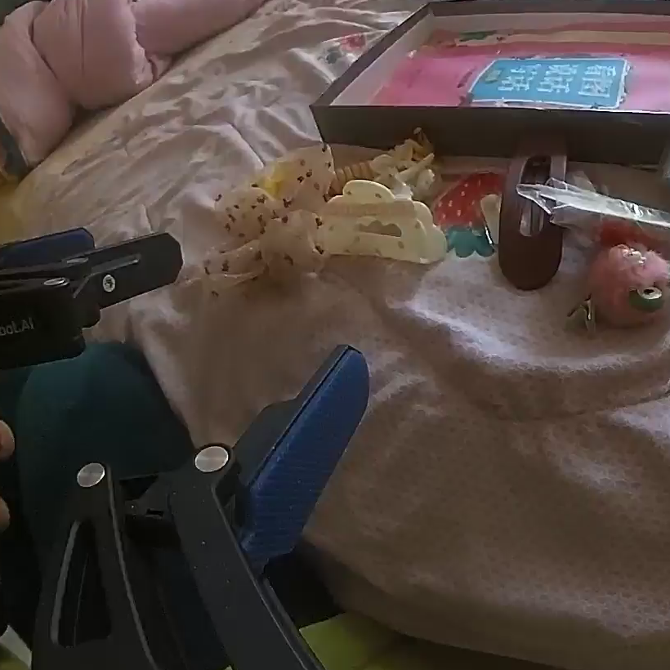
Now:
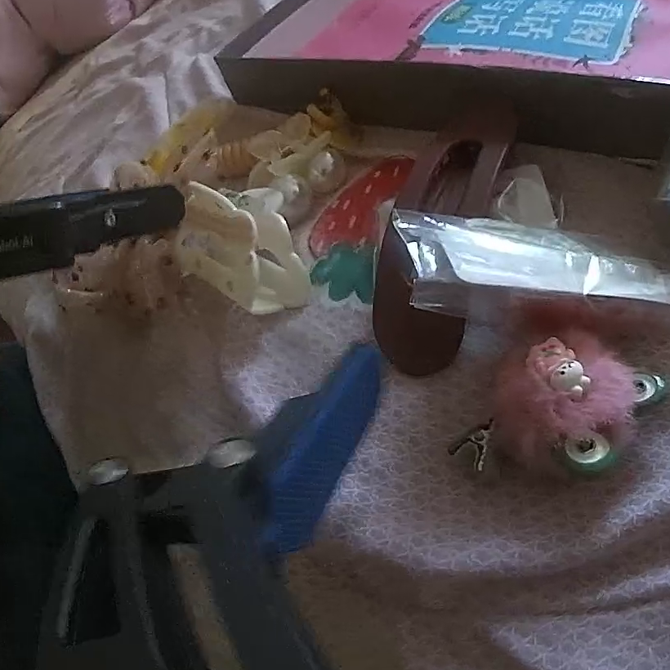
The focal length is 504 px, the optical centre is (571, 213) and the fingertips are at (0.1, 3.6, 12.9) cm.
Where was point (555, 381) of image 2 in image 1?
[629, 258]
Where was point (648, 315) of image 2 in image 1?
[668, 236]
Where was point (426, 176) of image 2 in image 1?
[519, 175]
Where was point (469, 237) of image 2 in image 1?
[569, 197]
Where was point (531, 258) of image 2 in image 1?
[603, 205]
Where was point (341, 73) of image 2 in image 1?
[424, 117]
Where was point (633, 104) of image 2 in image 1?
[640, 128]
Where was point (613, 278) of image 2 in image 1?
[647, 216]
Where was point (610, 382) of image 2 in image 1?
[657, 261]
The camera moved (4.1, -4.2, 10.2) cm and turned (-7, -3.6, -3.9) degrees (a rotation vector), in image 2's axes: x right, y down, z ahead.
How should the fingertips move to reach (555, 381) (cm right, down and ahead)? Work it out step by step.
Match in image 1: (629, 258)
Lens distortion: small
Without the rotation = (629, 258) rotated by (7, 3.6, 3.9) degrees = (660, 201)
Disparity in y = 201 - 381 = -180 px
Pixels from centre = 201 - 213 = -12 px
Depth = (focal length * move down - pixels from centre * move ahead) / disparity = (504 * (-4.2) - (-12) * 10.2) / (-180) = (-2116.8 - (-122.4)) / (-180) = -1994.4 / (-180) = 11.1 cm
Right of the camera ≈ -0.4 cm
Down from the camera ≈ 3.9 cm
From the fingertips = (right, down, depth) - fingertips = (-0.4, 3.9, 11.1) - (0.1, 3.6, 12.9) = (-0.5, 0.3, -1.8) cm
Between the fingers? yes
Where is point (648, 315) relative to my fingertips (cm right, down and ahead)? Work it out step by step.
Match in image 1: (668, 236)
Lens distortion: small
Without the rotation = (668, 236) rotated by (7, 3.6, 3.9) degrees = (702, 182)
Disparity in y = 182 - 315 = -133 px
Pixels from centre = 182 - 213 = -31 px
Depth = (focal length * move down - pixels from centre * move ahead) / disparity = (504 * (-4.2) - (-31) * 10.2) / (-133) = (-2116.8 - (-316.2)) / (-133) = -1800.6 / (-133) = 13.5 cm
Right of the camera = (x - centre x) * depth / focal length = (648 - 571) * 13.5 / 504 = 2.1 cm
Down from the camera = (y - centre y) * depth / focal length = (315 - 213) * 13.5 / 504 = 2.7 cm
From the fingertips = (right, down, depth) - fingertips = (2.1, 2.7, 13.5) - (0.1, 3.6, 12.9) = (2.0, -0.9, 0.6) cm
Between the fingers? maybe
